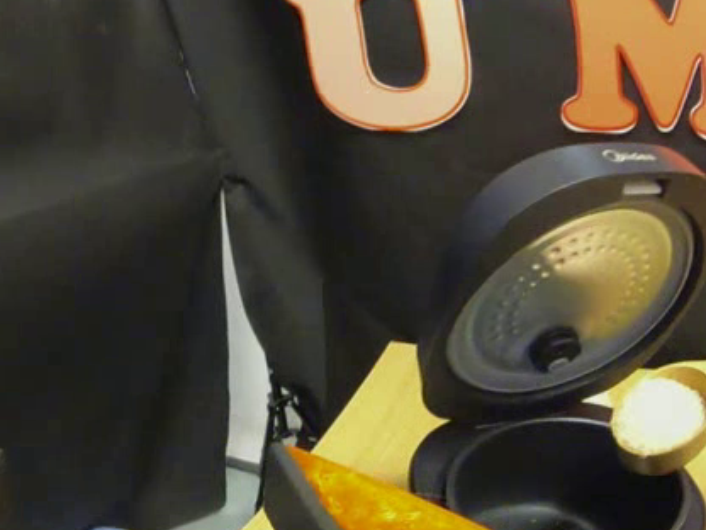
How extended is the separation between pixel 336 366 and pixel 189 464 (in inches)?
19.02

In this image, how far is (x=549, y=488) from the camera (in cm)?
46.7

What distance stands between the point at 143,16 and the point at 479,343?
95.4 cm

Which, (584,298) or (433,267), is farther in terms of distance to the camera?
(433,267)

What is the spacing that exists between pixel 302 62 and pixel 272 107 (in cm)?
13.6

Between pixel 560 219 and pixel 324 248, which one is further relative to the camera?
pixel 324 248

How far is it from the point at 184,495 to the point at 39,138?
1153 millimetres

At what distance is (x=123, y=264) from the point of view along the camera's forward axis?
0.836 meters

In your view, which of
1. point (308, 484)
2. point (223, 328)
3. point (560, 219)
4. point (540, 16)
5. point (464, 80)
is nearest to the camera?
point (308, 484)

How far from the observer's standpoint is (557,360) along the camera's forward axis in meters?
0.424

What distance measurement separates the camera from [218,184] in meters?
1.119

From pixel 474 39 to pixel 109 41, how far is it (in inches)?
25.42

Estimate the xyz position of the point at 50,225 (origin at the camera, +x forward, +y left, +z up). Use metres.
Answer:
(0.661, 0.414, 0.060)

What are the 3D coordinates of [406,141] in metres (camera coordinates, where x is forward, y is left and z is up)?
(0.970, -0.107, 0.244)

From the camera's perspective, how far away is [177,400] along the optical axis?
3.954ft

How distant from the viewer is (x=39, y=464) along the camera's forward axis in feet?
2.466

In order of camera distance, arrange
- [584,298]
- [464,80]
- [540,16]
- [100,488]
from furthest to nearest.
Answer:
[100,488] → [464,80] → [540,16] → [584,298]

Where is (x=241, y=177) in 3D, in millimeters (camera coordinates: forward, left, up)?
(1159, 240, 217)

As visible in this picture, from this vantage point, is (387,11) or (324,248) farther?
(324,248)

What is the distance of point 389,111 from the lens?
0.961 metres

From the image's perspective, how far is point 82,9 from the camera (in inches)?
29.78

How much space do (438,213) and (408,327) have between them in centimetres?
27.8

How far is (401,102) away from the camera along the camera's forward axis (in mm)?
944
